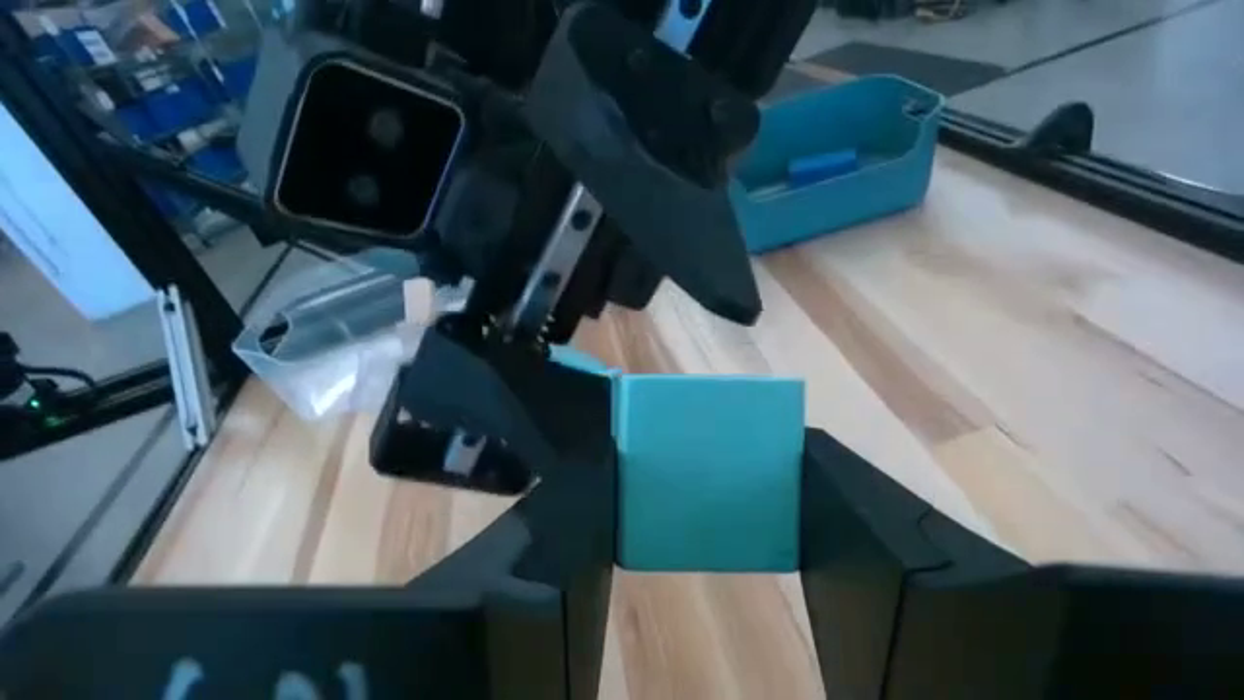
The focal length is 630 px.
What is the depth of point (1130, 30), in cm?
301.8
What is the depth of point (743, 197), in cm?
50.6
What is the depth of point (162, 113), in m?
3.457
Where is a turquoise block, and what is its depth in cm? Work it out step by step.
Position in the image: (706, 428)
Endpoints: (709, 378), (709, 570)
Size in the image = 570 - 378 = 192 px
Physical size ≈ 2.9 cm
Depth = focal length · physical size / size in the image = 630 · 2.9 / 192 = 9.5 cm
